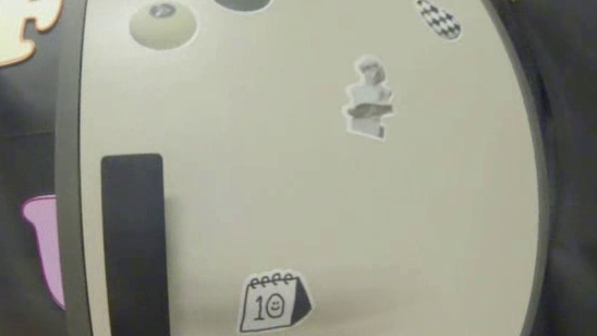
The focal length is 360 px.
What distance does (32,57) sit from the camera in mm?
548

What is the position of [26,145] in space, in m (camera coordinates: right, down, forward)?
(-0.503, -0.066, 0.533)

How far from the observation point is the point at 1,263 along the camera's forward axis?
19.08 inches

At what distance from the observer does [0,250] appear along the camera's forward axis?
488mm

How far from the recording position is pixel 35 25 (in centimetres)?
55.0

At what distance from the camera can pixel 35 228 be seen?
52.1 centimetres

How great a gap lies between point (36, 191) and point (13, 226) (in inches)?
3.73

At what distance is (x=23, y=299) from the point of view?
1.600ft

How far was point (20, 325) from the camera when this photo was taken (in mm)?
473

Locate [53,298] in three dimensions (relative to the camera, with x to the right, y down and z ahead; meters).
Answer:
(-0.446, 0.278, 0.510)

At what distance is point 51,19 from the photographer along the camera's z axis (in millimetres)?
561

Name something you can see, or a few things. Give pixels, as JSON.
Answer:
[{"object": "checkered sticker", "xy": [438, 19]}, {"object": "long black handle", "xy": [136, 275]}, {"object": "grey statue sticker", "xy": [368, 96]}, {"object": "small calendar sticker", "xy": [273, 302]}, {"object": "pale ball sticker", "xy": [162, 25]}, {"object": "tall white cabinet door", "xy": [355, 218]}]
